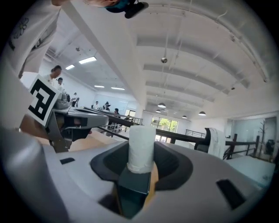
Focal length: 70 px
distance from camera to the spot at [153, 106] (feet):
23
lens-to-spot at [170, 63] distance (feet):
8
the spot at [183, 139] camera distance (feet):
2
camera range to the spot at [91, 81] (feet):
19
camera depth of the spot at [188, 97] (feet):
15
